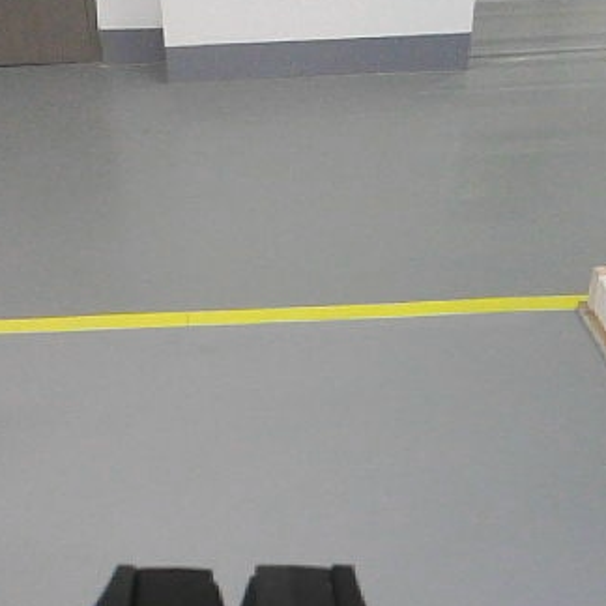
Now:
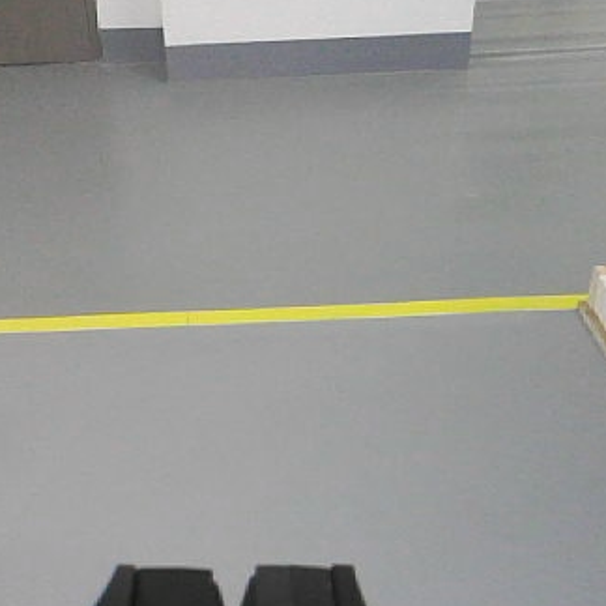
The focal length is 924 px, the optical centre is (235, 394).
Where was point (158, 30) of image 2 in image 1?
[157, 31]
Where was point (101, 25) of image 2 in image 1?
[101, 25]
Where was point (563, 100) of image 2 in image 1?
[563, 100]
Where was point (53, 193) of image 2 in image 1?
[53, 194]
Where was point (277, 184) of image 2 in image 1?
[277, 184]
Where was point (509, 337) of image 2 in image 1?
[509, 338]
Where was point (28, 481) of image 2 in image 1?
[30, 482]
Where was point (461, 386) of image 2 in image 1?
[461, 386]
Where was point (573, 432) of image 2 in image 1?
[573, 433]
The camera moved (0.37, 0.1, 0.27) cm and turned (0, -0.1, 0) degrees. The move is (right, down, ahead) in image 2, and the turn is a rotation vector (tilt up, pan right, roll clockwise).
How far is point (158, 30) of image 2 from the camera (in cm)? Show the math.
Same point in image 1: (157, 31)
Lens distortion: small
Corrected for the turn = (157, 31) rotated by (0, 0.1, 0) degrees = (159, 31)
Parallax in x = 159 − 158 = 1 px, too small to triangulate
Depth ≈ 316.4 cm
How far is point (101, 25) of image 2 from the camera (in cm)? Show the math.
Same point in image 1: (101, 25)
Lens distortion: small
Corrected for the turn = (101, 25) rotated by (0, 0.1, 0) degrees = (103, 25)
Parallax in x = 103 − 101 = 2 px, too small to triangulate
Depth ≈ 316.0 cm
